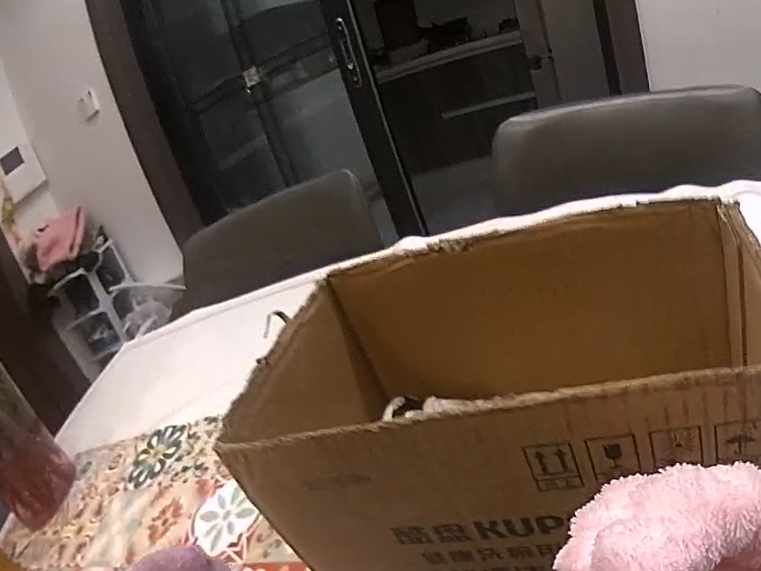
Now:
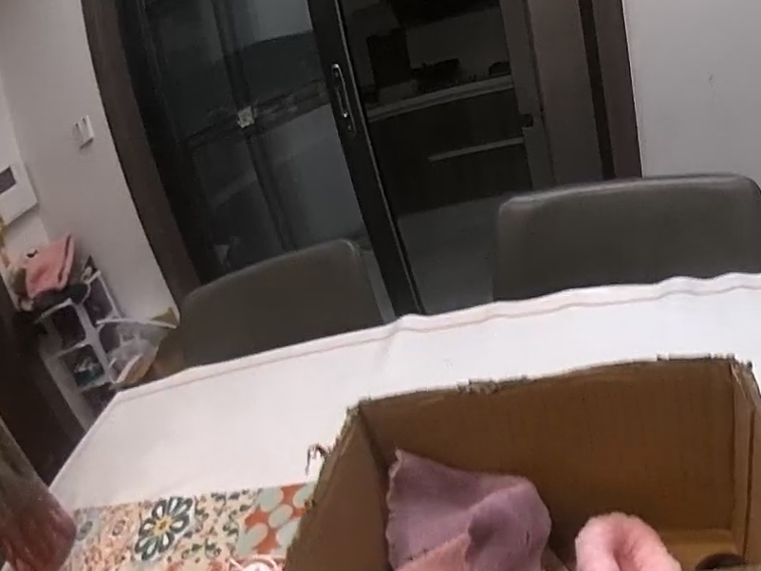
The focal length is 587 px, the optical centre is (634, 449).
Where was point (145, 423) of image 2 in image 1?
[146, 365]
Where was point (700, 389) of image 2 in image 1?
[684, 232]
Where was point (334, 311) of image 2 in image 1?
[334, 241]
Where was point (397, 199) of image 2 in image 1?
[409, 156]
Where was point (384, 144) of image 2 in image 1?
[395, 104]
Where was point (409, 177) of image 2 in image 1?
[423, 136]
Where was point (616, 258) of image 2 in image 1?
[618, 171]
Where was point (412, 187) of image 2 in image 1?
[426, 146]
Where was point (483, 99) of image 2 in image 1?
[494, 55]
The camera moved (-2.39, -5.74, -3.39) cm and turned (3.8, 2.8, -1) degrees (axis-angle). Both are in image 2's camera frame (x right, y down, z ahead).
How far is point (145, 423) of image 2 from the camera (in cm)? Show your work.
Same point in image 1: (146, 365)
Lens distortion: too large to triangulate
Depth by eye ≈ 65.9 cm
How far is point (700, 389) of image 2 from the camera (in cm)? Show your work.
Same point in image 1: (684, 232)
Lens distortion: too large to triangulate
Depth by eye ≈ 33.6 cm
